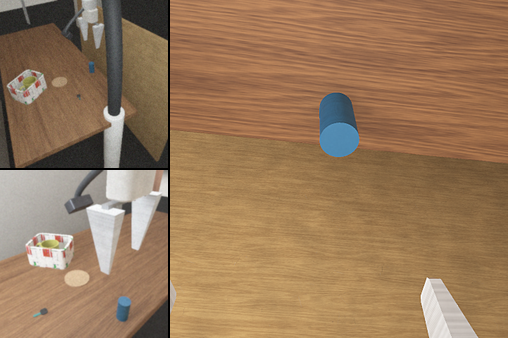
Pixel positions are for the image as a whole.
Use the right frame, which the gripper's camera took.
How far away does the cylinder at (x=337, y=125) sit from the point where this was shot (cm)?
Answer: about 23.0 centimeters
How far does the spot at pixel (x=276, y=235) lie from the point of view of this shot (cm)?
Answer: about 54.8 centimeters
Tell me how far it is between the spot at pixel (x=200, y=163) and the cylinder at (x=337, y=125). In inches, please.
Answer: about 21.7 inches
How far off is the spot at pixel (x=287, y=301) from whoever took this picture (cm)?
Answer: about 45.0 centimeters
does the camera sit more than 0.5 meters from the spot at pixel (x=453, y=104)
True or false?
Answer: false
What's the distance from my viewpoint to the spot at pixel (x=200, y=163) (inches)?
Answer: about 26.8 inches
